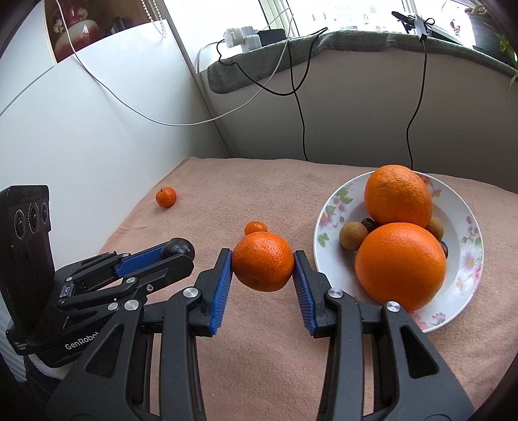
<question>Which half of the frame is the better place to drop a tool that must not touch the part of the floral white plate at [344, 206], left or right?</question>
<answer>left</answer>
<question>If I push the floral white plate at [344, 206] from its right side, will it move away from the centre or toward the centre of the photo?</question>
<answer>toward the centre</answer>
